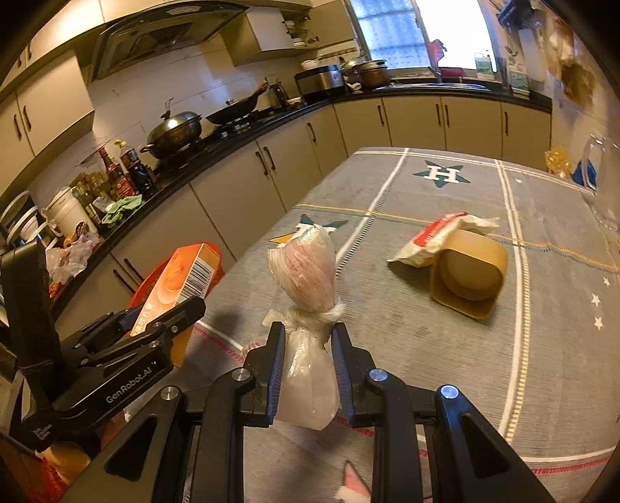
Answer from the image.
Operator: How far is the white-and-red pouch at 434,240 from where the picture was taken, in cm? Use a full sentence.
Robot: Looking through the camera, the white-and-red pouch at 434,240 is about 19 cm away.
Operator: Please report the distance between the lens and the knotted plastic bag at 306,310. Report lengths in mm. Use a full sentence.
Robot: The knotted plastic bag at 306,310 lies at roughly 111 mm from the camera.
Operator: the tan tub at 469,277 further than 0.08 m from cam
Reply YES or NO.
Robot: YES
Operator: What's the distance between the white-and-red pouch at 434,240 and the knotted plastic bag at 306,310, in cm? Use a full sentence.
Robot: As the crow flies, the white-and-red pouch at 434,240 to the knotted plastic bag at 306,310 is 15 cm.
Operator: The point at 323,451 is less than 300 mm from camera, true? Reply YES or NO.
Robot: YES
